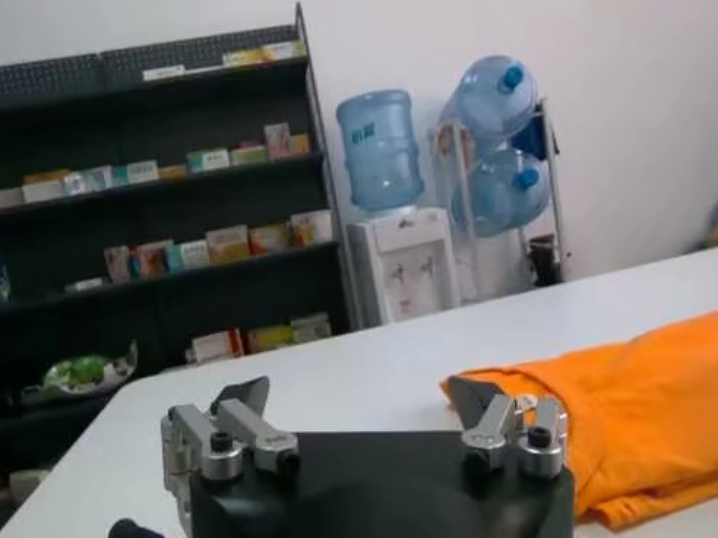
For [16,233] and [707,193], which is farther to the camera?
[707,193]

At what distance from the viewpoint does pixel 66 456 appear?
0.443 meters

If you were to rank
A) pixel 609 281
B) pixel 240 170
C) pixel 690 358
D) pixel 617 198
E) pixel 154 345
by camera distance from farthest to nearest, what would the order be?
pixel 617 198 → pixel 154 345 → pixel 240 170 → pixel 609 281 → pixel 690 358

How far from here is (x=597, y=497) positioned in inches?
10.29

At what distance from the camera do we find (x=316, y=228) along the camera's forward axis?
1.687 metres

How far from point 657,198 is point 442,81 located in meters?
1.148

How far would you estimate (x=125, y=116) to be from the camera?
68.27 inches

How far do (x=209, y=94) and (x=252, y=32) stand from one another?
303mm

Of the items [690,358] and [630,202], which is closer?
[690,358]

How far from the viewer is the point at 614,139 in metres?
2.157

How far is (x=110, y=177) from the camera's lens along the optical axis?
5.207ft

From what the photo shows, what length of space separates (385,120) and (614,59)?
1.201 meters

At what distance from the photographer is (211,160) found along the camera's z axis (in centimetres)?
168.6

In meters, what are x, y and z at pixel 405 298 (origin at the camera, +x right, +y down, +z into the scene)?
(0.160, 0.104, 1.671)

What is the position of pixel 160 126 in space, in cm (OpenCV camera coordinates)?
(-74.6, -53.3, 177.2)

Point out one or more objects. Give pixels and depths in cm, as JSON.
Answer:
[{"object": "shirt", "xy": [660, 402], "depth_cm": 31.2}]

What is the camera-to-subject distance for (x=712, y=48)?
2.185 m

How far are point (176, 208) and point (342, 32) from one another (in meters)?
0.938
